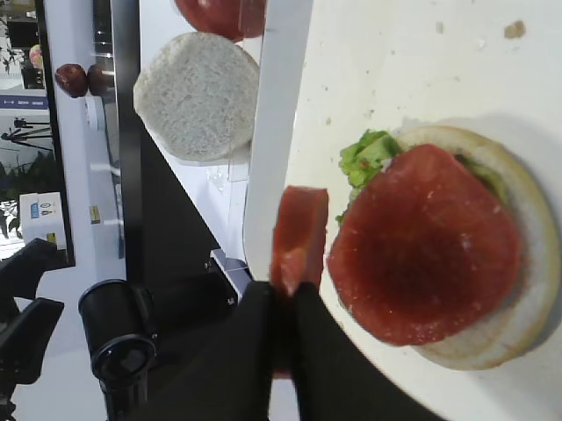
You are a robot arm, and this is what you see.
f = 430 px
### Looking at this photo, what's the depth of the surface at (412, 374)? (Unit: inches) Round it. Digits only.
8

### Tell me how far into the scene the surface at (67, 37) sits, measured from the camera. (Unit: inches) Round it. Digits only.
47

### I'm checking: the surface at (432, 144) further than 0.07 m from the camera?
yes

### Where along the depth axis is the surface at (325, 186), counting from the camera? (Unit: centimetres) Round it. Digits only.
25

